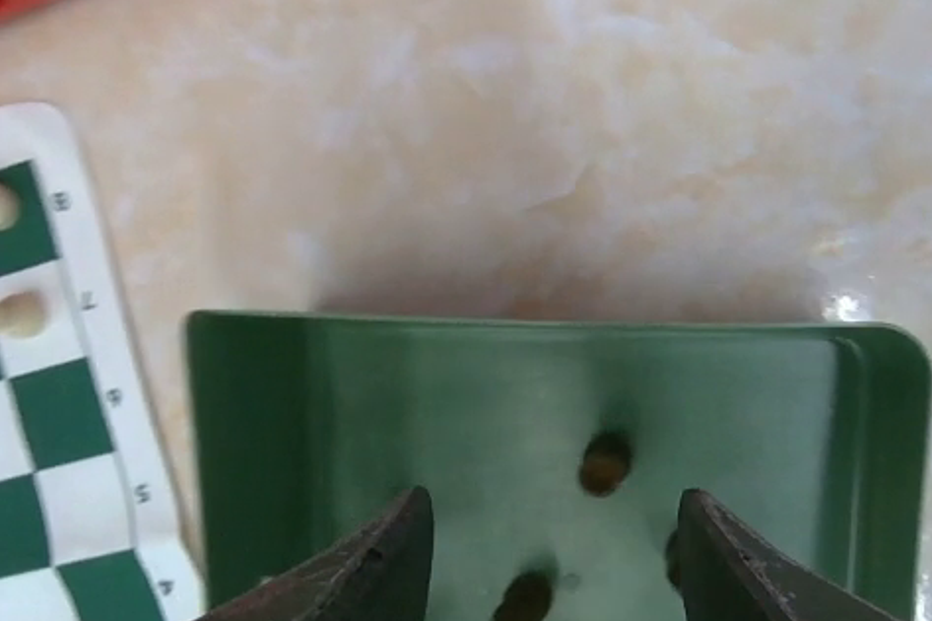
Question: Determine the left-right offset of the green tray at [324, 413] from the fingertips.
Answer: left by 85 millimetres

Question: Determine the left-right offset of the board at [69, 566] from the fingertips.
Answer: left by 191 millimetres

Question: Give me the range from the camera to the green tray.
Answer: 274 millimetres

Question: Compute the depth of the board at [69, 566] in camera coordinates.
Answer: 295 millimetres

